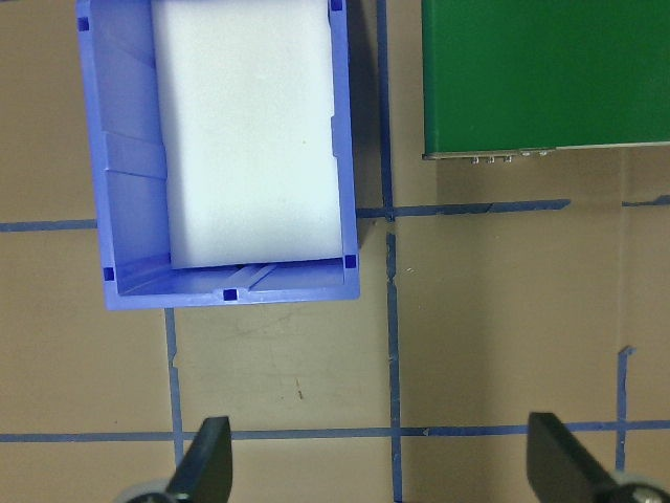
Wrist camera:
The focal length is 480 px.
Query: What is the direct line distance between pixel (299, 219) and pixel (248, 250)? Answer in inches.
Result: Around 2.4 in, point to point.
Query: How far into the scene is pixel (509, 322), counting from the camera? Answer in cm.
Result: It's 50.9 cm away.
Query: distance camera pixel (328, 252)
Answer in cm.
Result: Roughly 47.7 cm.
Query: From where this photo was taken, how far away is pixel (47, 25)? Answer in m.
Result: Maybe 0.502 m.
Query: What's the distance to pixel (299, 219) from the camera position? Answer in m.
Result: Around 0.476 m.
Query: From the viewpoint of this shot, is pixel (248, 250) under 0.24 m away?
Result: no
